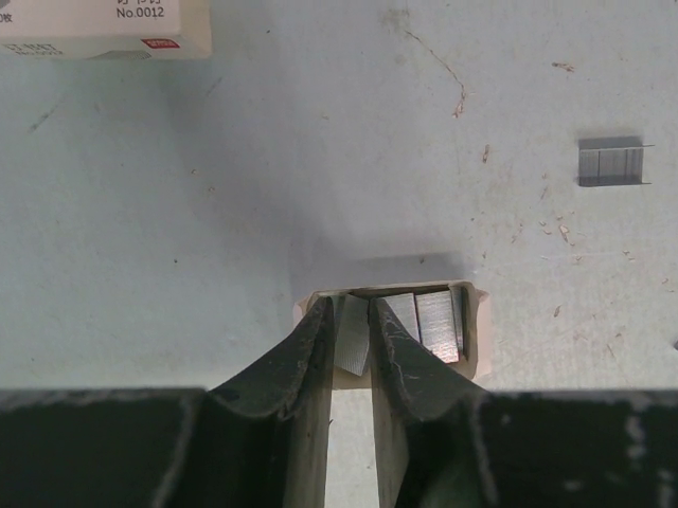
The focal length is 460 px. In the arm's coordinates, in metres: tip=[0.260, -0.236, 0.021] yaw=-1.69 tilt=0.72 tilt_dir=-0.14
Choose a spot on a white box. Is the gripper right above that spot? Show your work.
White box: at (51, 29)
Going straight down, the gripper lands at: (350, 300)
Offset right in the picture ~ -0.078 m
Offset up in the picture ~ 0.082 m
Picture right, in the arm's axes = (cos(yaw), sin(yaw)) = (cos(-1.69), sin(-1.69)) = (-0.119, -0.993)
Picture up, in the arm's axes = (-sin(yaw), cos(yaw)) = (0.993, -0.119)
Move = offset right * picture right + offset up * picture up = -0.078 * (-0.119, -0.993) + 0.082 * (0.993, -0.119) = (0.091, 0.068) m
New position = tip + move = (0.260, -0.236) + (0.091, 0.068) = (0.351, -0.168) m
Length of the move = sqrt(0.091**2 + 0.068**2) = 0.114 m
Lined up (within 0.02 m)? 0.114 >= 0.02, so no
